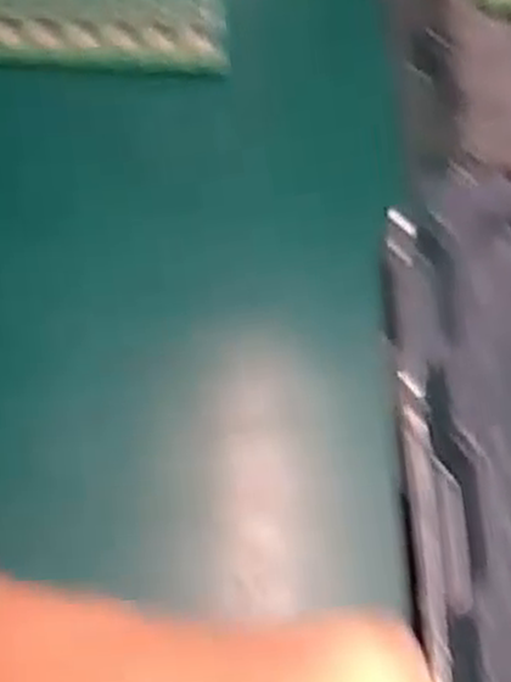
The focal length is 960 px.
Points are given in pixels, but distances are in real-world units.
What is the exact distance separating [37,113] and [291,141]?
0.472 ft

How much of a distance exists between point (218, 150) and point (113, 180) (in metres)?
0.063

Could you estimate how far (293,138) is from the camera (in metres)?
0.550

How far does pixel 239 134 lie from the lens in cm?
55.3

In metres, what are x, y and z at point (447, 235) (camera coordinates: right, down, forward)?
(0.085, -0.047, 0.437)

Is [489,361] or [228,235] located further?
[228,235]

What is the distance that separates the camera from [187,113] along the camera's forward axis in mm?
555

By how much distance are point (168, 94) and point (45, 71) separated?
0.070 meters

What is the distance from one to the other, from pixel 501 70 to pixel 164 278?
235 mm

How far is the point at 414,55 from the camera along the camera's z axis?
1.834 feet

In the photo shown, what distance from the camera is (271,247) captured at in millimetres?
590

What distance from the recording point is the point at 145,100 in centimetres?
55.3

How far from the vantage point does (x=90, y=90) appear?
21.61 inches

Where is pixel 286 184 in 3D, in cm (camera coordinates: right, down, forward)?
(1.8, -9.0, 56.4)

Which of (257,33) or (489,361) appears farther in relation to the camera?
(257,33)

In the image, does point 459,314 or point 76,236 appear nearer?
point 459,314

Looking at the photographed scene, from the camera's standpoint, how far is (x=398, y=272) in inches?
18.16

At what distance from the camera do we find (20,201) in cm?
56.1

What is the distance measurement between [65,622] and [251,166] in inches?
14.94

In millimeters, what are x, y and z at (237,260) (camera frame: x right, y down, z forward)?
(-11, -50, 599)

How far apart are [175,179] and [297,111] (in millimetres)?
79
